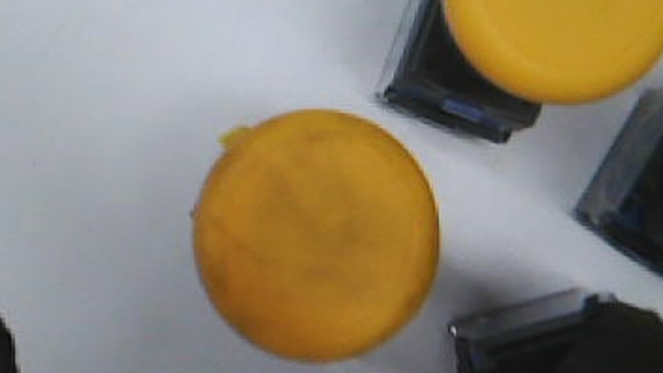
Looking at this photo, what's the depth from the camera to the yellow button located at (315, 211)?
141 millimeters or so.
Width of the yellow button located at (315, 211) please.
38 millimeters, roughly.
